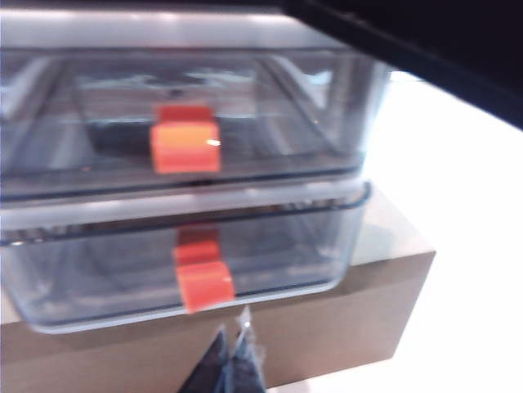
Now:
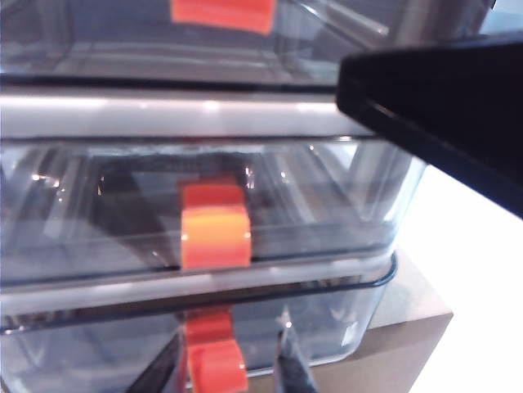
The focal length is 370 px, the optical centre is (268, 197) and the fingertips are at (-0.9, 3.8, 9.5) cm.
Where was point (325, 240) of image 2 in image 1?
[296, 161]
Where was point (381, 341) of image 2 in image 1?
[367, 277]
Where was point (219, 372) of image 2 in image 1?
[204, 280]
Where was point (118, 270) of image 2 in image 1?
[106, 188]
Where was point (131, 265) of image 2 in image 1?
[118, 183]
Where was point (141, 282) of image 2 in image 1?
[128, 200]
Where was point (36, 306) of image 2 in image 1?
[33, 221]
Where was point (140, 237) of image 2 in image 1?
[127, 159]
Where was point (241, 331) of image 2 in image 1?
[228, 256]
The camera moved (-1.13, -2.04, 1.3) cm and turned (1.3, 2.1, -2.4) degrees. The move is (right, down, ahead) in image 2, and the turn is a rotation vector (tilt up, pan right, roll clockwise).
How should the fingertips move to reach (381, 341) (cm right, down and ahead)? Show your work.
Same point in image 1: (367, 277)
Lens distortion: small
Without the rotation = (367, 277) rotated by (-1.3, -2.1, 2.4) degrees = (350, 289)
Shift in y = 289 - 341 = -52 px
Pixels from centre = 289 - 197 = 92 px
Depth = (focal length * move down - pixels from centre * move ahead) / shift = (370 * (-2.04) - 92 * 1.3) / (-52) = (-754.8 - 119.6) / (-52) = -874.4 / (-52) = 16.8 cm
Right of the camera = (x - centre x) * depth / focal length = (381 - 268) * 16.8 / 370 = 5.1 cm
Down from the camera = (y - centre y) * depth / focal length = (341 - 197) * 16.8 / 370 = 6.5 cm
From the fingertips = (right, down, depth) - fingertips = (5.1, 6.5, 16.8) - (-0.9, 3.8, 9.5) = (6.0, 2.7, 7.3) cm
Between the fingers? no
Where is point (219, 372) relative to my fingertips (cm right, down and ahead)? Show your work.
Same point in image 1: (204, 280)
Lens distortion: small
Without the rotation = (204, 280) rotated by (-1.3, -2.1, 2.4) degrees = (186, 286)
Shift in y = 286 - 372 = -86 px
Pixels from centre = 286 - 197 = 89 px
Depth = (focal length * move down - pixels from centre * move ahead) / shift = (370 * (-2.04) - 89 * 1.3) / (-86) = (-754.8 - 115.7) / (-86) = -870.5 / (-86) = 10.1 cm
Right of the camera = (x - centre x) * depth / focal length = (219 - 268) * 10.1 / 370 = -1.3 cm
Down from the camera = (y - centre y) * depth / focal length = (372 - 197) * 10.1 / 370 = 4.8 cm
From the fingertips = (right, down, depth) - fingertips = (-1.3, 4.8, 10.1) - (-0.9, 3.8, 9.5) = (-0.4, 1.0, 0.6) cm
Between the fingers? maybe
